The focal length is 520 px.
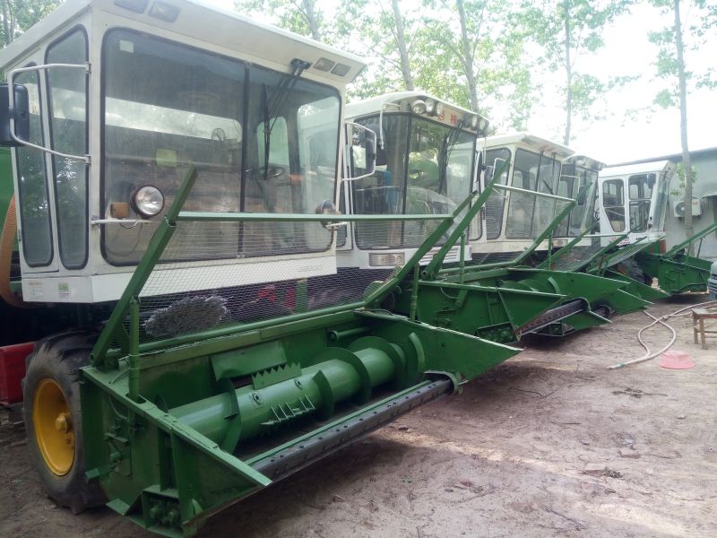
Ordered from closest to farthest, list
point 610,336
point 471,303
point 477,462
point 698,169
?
point 477,462 < point 471,303 < point 610,336 < point 698,169

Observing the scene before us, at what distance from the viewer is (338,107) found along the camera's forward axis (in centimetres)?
400

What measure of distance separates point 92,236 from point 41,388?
3.36 ft

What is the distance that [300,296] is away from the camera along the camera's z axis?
3.68m

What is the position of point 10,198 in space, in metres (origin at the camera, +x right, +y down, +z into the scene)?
(-3.17, -0.64, 4.74)

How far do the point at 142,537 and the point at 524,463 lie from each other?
89.8 inches

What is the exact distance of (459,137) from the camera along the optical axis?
20.0ft

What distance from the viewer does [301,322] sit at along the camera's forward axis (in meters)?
3.52

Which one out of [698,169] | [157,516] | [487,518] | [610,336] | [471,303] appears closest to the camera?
[157,516]

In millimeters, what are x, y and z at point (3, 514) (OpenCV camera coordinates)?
(-2059, 1420, 3020)

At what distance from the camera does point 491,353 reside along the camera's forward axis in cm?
346

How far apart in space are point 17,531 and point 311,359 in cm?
189

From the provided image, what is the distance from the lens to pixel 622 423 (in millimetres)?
3951

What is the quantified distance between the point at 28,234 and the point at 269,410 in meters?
1.95

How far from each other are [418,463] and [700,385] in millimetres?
3027

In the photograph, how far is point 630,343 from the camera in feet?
21.7

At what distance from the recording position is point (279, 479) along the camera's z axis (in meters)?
2.42

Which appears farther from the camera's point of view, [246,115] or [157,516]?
[246,115]

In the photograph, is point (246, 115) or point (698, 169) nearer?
point (246, 115)

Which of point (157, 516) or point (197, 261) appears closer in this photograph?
point (157, 516)

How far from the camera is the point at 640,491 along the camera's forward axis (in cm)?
291

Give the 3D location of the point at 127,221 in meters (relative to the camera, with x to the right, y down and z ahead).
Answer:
(-1.26, -0.26, 2.85)

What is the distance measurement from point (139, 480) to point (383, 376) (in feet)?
5.61
